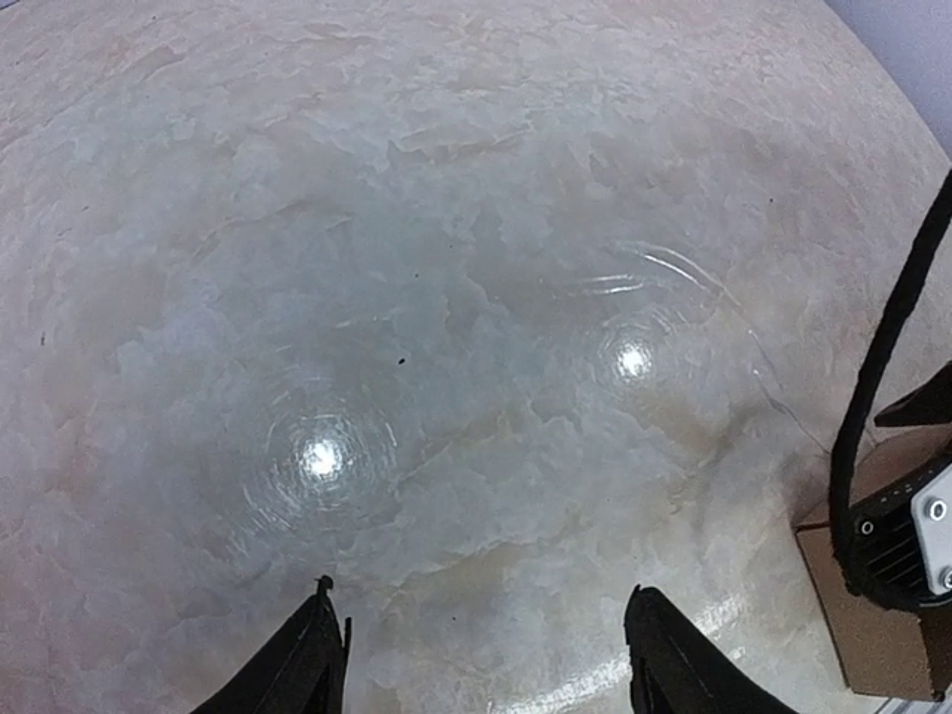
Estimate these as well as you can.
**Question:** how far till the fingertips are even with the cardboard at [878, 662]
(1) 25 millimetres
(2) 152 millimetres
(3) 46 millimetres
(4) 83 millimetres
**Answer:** (1)

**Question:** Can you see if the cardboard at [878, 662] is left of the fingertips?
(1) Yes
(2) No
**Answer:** (2)

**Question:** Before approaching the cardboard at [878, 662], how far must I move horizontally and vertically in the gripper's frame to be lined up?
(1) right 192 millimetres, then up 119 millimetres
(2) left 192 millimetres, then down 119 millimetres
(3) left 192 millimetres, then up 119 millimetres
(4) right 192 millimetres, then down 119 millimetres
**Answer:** (4)

